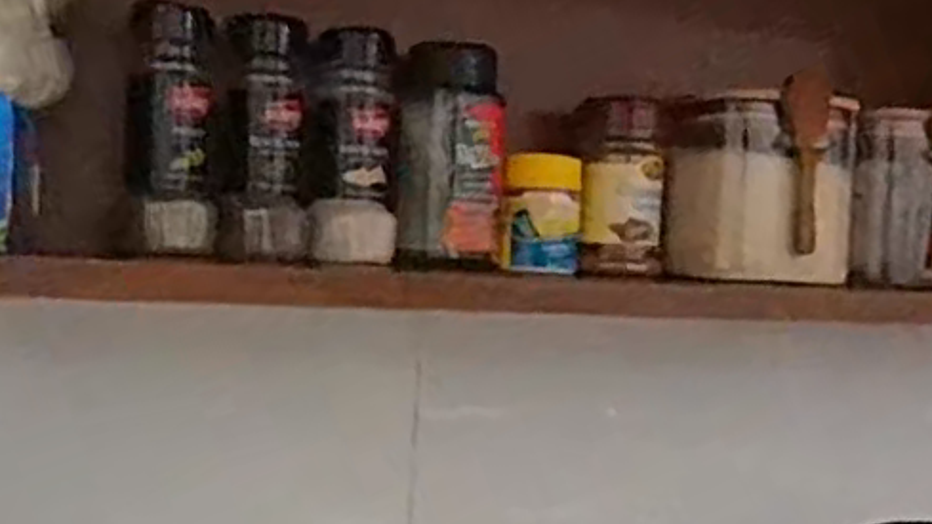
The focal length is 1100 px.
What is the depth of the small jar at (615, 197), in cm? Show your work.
Edges: (619, 95), (624, 276)
True span ≈ 10.3 cm
Apparent span = √((624 - 619)² + (276 - 95)²) = 181 px
Depth = focal length · true span / apparent span = 1100 · 10.3 / 181 = 62.6 cm
